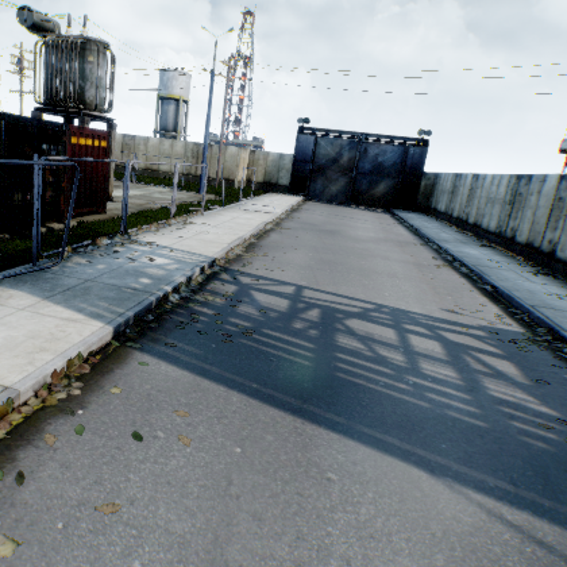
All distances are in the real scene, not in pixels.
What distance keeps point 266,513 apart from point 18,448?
7.48ft

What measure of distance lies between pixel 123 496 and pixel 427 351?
5688 mm

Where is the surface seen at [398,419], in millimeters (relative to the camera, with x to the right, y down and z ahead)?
(1336, 1601, 5464)

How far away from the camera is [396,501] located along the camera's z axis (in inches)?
161

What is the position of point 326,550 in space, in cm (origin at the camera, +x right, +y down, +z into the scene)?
(30, 200, 343)

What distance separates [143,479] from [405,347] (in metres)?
5.26

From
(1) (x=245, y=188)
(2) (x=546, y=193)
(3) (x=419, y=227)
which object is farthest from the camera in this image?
(1) (x=245, y=188)

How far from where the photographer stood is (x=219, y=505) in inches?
142

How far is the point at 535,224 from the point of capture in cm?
1837

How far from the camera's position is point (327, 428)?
16.3 feet

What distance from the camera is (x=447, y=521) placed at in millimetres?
3993

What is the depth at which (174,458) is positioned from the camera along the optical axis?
403cm

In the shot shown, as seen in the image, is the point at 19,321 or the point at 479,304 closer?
the point at 19,321

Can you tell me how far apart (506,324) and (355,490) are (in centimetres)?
734

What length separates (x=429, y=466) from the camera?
15.4 ft

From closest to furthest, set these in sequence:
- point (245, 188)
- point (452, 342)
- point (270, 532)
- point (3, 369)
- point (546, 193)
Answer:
point (270, 532) < point (3, 369) < point (452, 342) < point (546, 193) < point (245, 188)

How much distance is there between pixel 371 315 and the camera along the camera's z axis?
923 cm

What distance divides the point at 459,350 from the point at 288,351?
3.26 metres

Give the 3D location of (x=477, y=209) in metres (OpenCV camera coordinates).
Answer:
(10.70, -4.22, 25.70)

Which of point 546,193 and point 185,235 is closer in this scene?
point 185,235

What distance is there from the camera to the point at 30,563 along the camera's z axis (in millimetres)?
2786

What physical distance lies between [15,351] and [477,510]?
512 cm

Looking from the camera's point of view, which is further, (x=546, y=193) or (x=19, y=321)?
(x=546, y=193)
